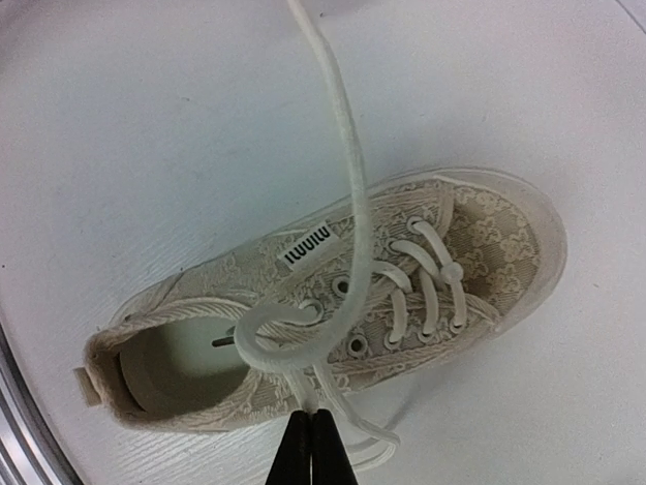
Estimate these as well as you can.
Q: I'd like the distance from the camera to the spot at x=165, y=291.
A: 0.131 meters
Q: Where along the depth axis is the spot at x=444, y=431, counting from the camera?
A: 0.183 meters
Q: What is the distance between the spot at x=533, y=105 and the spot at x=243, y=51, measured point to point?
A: 0.218 meters
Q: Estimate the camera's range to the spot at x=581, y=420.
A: 0.183 meters
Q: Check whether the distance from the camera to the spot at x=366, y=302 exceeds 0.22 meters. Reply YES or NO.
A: NO
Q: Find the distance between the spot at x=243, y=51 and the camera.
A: 0.223 meters
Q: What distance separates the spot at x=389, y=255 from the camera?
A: 0.143 meters
